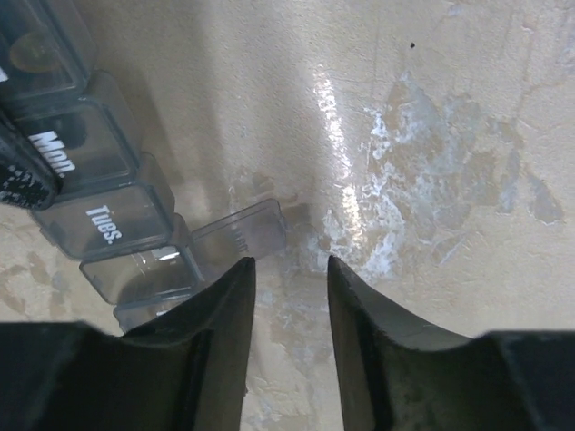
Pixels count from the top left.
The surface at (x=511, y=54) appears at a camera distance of 156mm.
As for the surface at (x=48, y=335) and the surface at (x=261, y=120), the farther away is the surface at (x=261, y=120).
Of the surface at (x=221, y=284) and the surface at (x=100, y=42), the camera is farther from the surface at (x=100, y=42).
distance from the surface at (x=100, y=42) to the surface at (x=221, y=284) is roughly 117mm
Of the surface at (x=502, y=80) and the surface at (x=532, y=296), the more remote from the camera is the surface at (x=532, y=296).
